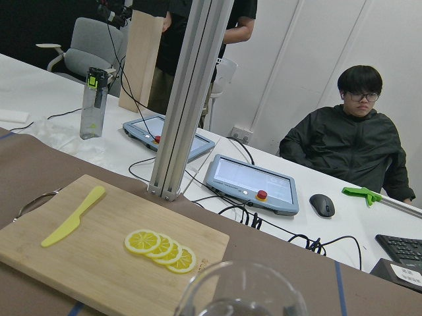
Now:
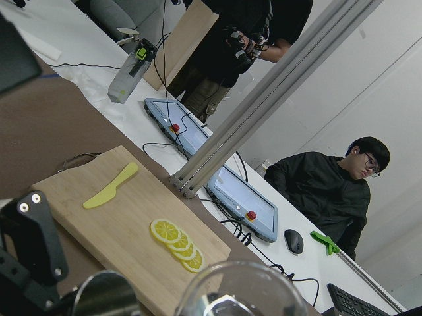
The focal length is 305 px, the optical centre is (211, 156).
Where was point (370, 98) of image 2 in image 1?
[363, 33]
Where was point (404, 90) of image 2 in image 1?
[394, 10]
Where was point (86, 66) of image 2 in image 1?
[57, 116]
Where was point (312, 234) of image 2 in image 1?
[344, 191]
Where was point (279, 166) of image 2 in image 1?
[290, 137]
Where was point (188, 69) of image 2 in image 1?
[164, 81]
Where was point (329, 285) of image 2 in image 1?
[377, 236]
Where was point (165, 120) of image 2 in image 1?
[148, 136]
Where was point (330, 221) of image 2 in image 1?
[363, 171]
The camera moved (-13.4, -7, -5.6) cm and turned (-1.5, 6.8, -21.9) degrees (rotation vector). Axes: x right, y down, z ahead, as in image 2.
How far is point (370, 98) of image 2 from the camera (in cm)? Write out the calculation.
In image 1: (363, 33)
Lens distortion: small
Without the rotation = (363, 33) rotated by (1.5, -6.8, 21.9) degrees = (356, 87)
Disparity in x = 356 - 370 = -14 px
Pixels from centre = 356 - 211 = 145 px
Depth = (focal length * move right - pixels from centre * move ahead) / disparity = (305 * (-13.4) - 145 * (-5.6)) / (-14) = (-4087 - (-812)) / (-14) = -3275 / (-14) = 233.9 cm
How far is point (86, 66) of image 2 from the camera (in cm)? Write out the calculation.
In image 1: (57, 116)
Lens distortion: small
Without the rotation = (57, 116) rotated by (1.5, -6.8, 21.9) degrees = (39, 39)
Disparity in x = 39 - 86 = -47 px
Pixels from centre = 39 - 211 = -172 px
Depth = (focal length * move right - pixels from centre * move ahead) / disparity = (305 * (-13.4) - (-172) * (-5.6)) / (-47) = (-4087 - 963.2) / (-47) = -5050.2 / (-47) = 107.5 cm
